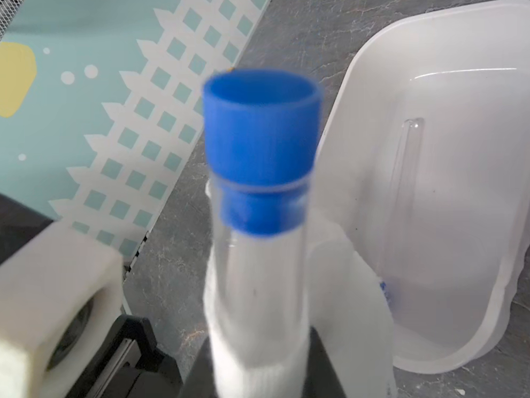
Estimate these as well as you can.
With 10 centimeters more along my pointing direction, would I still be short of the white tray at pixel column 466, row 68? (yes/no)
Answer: Yes
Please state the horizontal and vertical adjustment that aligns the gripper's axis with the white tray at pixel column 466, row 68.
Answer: 18.4 centimeters to the right and 1.0 centimeters up in the end effector's frame.
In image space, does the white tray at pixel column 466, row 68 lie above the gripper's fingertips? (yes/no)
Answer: Yes.
